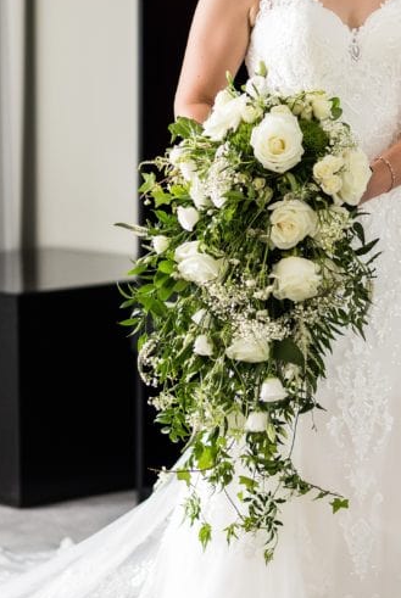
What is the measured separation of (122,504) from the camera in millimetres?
5711

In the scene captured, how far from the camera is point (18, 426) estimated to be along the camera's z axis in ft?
18.2

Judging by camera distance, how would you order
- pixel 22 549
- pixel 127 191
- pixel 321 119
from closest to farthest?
pixel 321 119
pixel 22 549
pixel 127 191

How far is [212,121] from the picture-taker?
3258 mm

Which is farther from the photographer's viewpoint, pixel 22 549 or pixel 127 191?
pixel 127 191

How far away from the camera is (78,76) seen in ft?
21.5

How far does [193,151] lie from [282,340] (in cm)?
38

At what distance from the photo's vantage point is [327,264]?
3261mm

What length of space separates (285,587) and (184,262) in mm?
696

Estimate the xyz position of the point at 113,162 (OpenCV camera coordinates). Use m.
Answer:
(-0.31, -0.49, 6.48)

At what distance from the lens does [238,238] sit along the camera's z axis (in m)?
3.23

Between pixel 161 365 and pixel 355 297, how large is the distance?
15.0 inches

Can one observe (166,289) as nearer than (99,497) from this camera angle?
Yes

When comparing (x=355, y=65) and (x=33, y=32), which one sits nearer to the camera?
(x=355, y=65)

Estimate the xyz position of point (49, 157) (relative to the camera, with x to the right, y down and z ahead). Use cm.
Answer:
(-56, -52, 668)

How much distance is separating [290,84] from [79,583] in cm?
115

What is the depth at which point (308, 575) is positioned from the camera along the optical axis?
3600 millimetres

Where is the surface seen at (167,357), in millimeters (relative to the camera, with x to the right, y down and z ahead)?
(-61, 108, 3365)

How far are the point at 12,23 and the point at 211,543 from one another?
134 inches

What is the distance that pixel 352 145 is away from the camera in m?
3.27

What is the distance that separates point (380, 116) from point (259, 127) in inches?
23.9

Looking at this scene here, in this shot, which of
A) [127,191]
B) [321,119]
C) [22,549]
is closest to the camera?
[321,119]

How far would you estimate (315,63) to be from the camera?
3.66m
